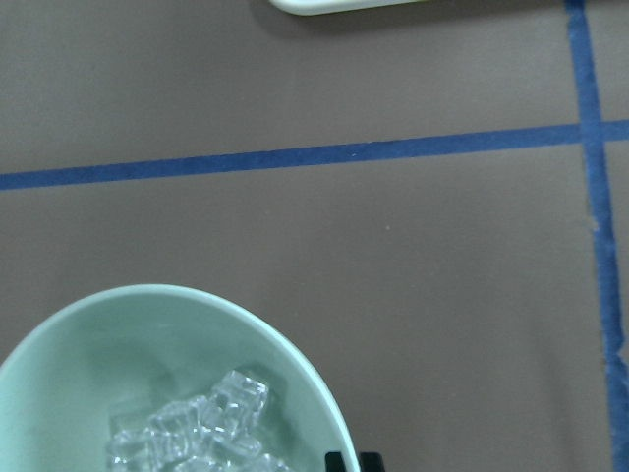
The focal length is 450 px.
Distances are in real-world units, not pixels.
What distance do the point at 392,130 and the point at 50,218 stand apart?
7.80 inches

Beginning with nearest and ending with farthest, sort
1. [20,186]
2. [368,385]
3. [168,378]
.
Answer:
[168,378], [368,385], [20,186]

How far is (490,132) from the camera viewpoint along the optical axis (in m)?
0.225

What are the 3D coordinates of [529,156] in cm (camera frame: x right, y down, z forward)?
(10.4, -3.8, 22.0)

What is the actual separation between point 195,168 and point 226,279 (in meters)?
0.064

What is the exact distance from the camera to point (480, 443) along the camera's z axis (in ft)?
0.680

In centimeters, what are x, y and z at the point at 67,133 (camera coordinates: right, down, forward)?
(-14.5, -5.9, 26.6)

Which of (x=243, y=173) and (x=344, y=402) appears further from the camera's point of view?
(x=243, y=173)

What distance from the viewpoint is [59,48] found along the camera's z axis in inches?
10.81

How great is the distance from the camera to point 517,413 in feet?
0.677

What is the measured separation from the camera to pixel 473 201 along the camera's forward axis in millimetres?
222

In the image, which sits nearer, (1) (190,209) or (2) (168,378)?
(2) (168,378)

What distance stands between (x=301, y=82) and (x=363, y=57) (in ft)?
0.116

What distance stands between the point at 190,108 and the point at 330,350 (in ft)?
0.500

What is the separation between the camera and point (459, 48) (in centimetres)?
23.3

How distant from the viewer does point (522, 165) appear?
22.0cm

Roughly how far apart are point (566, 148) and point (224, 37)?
18.9 cm

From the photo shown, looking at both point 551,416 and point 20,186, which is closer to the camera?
point 551,416

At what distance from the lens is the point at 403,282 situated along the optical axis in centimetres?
22.3

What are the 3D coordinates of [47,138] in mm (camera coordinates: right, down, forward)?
(-158, -57, 267)

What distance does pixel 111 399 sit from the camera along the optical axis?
0.197m

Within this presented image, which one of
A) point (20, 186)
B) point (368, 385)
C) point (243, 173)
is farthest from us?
point (20, 186)

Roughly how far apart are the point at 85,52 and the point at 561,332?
30.0 centimetres
